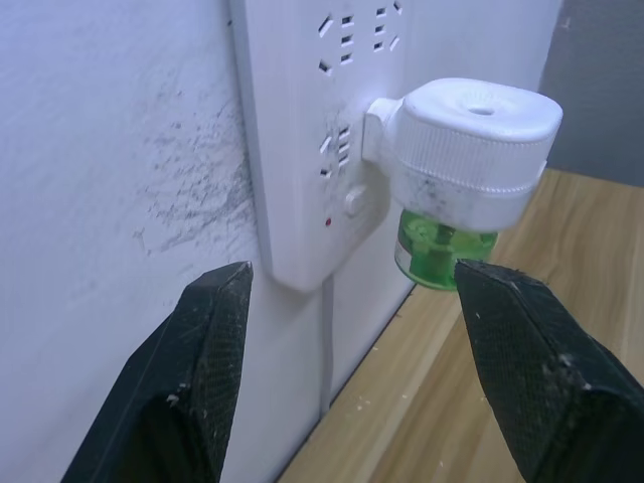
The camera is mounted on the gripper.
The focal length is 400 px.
I'd like to know which is nearer the camera: the heater located at (x=473, y=145) or the spot at pixel (x=7, y=103).

the spot at pixel (x=7, y=103)

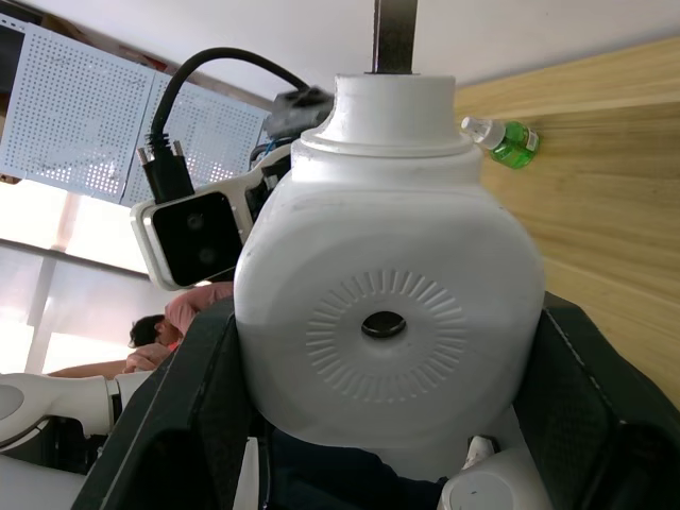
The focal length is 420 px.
I'd like to know which is nearer the camera: the spot at pixel (x=601, y=226) or the small green bottle located at (x=509, y=141).

the spot at pixel (x=601, y=226)

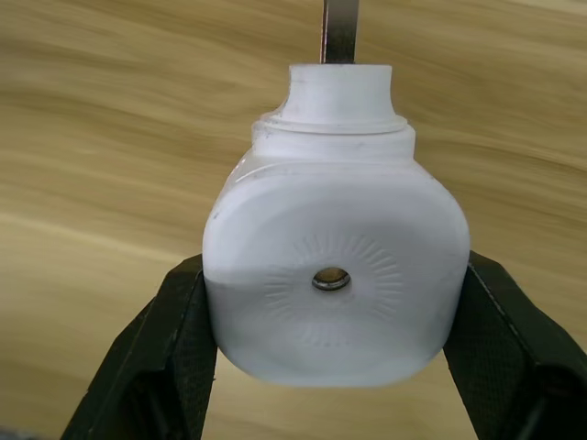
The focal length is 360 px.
I'd like to know which is nearer the camera: the spot at pixel (x=319, y=290) or the spot at pixel (x=149, y=16).

the spot at pixel (x=319, y=290)

